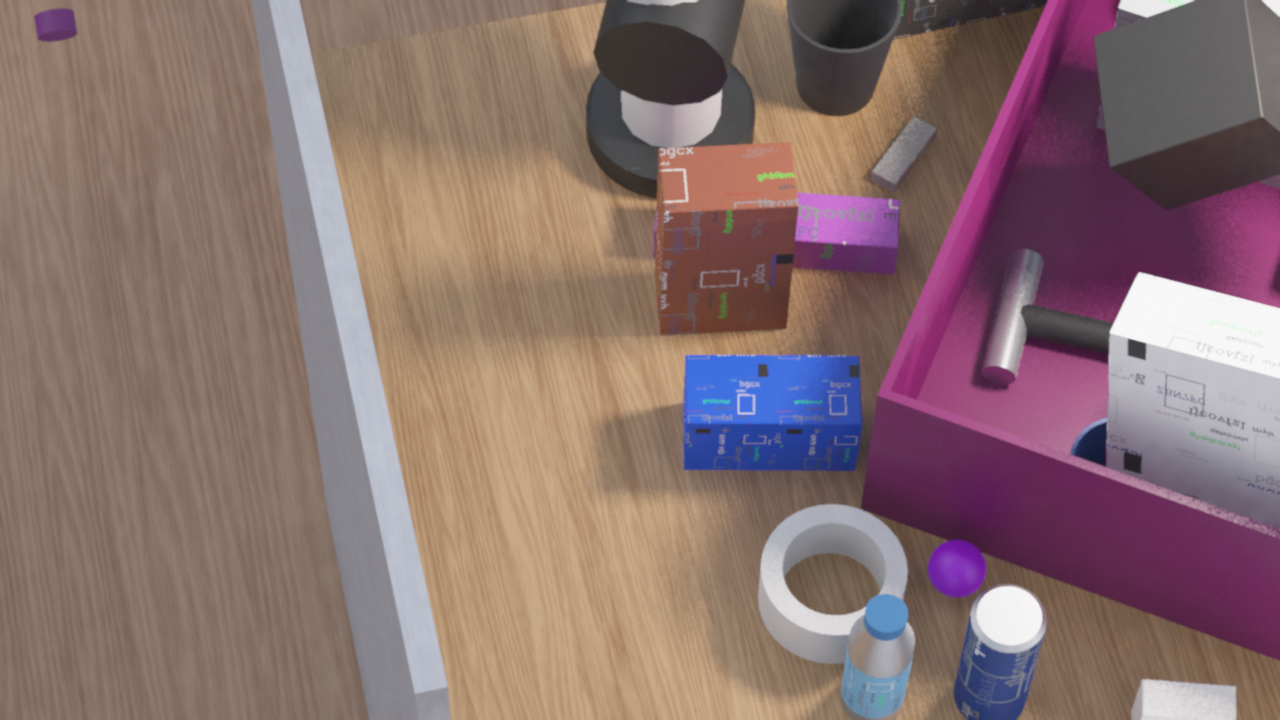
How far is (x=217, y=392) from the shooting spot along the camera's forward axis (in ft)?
11.223

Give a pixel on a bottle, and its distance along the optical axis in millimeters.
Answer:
(878, 661), 2281 millimeters

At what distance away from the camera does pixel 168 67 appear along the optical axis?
3.635 metres

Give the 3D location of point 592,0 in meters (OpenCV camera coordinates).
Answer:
(-0.054, -0.407, 3.690)

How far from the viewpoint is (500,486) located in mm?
2467

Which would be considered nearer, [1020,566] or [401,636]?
[401,636]

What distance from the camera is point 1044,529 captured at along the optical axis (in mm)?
2378

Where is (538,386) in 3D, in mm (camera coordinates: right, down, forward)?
(-78, 20, 2512)

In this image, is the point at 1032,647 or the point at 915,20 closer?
the point at 1032,647

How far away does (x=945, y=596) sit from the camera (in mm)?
2424

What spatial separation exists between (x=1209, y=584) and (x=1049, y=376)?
0.245 m

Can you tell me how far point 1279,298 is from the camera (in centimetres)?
255.8

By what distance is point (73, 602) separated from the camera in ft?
10.804

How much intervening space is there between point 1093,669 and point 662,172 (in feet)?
1.587

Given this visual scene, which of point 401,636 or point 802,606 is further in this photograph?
point 802,606

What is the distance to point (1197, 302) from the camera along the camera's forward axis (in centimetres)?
227.2

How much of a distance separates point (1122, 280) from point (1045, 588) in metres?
0.281

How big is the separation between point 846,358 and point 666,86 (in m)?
0.251
